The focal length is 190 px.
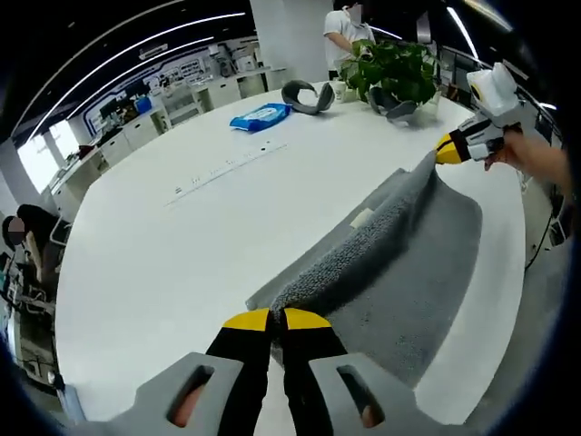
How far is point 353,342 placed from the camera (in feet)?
0.463

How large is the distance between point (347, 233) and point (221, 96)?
2590 millimetres

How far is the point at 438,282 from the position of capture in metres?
0.155

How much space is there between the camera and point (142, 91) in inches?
130.75

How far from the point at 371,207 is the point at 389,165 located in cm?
13.2

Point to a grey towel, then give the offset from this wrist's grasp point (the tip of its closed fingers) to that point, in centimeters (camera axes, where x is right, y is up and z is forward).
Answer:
(399, 263), offset (13.1, 0.4, 5.7)

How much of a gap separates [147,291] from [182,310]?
0.073 meters

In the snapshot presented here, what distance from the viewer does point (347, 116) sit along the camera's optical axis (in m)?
0.493

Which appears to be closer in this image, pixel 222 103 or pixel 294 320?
pixel 294 320

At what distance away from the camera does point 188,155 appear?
451 millimetres

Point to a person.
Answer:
[347,32]

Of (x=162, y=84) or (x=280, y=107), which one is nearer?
(x=280, y=107)

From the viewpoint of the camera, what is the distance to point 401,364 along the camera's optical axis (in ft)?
0.370

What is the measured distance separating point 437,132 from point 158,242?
2.572ft

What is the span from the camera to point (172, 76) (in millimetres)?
3593

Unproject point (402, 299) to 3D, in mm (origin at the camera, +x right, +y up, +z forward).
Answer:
(120, -78, 155)

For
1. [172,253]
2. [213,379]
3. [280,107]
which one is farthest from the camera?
[280,107]

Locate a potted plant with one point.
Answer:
(392, 72)

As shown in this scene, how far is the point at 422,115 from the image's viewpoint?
1.685ft

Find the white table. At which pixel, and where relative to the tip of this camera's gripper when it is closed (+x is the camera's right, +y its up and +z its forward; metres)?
[182, 245], offset (-0.145, 0.015, 0.127)

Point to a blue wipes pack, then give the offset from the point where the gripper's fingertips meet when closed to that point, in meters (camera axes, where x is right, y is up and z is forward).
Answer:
(259,117), offset (-0.066, 0.342, 0.359)

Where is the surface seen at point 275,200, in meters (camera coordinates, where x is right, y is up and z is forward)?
(-0.012, 0.031, 0.286)

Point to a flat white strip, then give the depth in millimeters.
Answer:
(227,168), 369 millimeters
